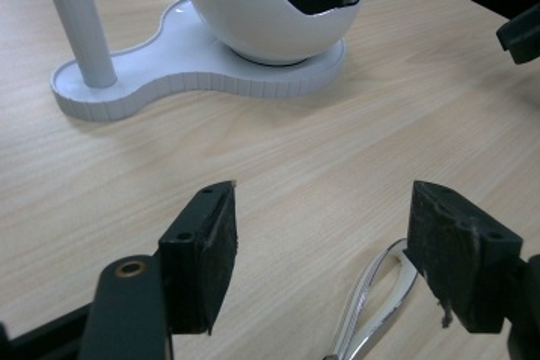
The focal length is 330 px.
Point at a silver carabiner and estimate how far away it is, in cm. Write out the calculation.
Position in the image: (353, 339)
Edge pixels: (353, 293), (391, 316)
Size in the image = √((391 - 353)² + (316 - 293)²) = 44 px
Real size ≈ 2.2 cm
Distance from the camera = focal length · real size / size in the image = 330 · 2.2 / 44 = 16.5 cm
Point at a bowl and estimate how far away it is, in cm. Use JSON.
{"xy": [278, 32], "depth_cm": 22.0}
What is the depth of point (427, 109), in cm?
29.2
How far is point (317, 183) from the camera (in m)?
0.212
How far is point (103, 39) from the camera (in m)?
0.200
